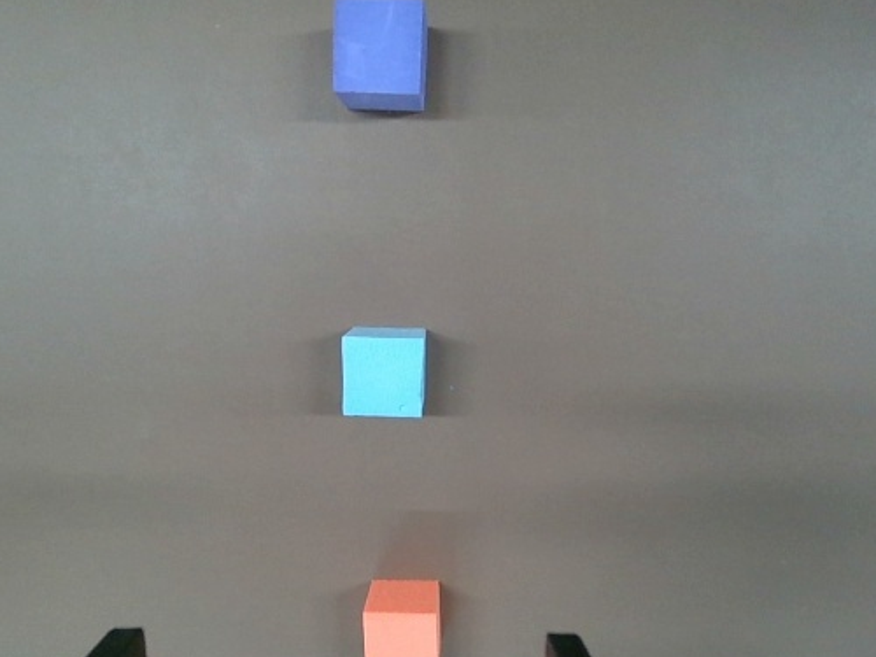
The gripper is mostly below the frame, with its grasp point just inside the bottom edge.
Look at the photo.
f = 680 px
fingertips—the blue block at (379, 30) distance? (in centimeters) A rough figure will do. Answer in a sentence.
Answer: From the fingertips, the distance to the blue block at (379, 30) comes to 42 centimeters.
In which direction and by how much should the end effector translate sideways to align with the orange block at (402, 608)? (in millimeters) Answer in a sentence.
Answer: Lining my fingers up with the orange block at (402, 608) takes a sideways move of 19 millimeters to the right.
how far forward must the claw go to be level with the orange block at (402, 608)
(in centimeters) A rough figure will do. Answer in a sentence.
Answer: The along-axis distance from the fingertips to the orange block at (402, 608) works out to 38 centimeters.
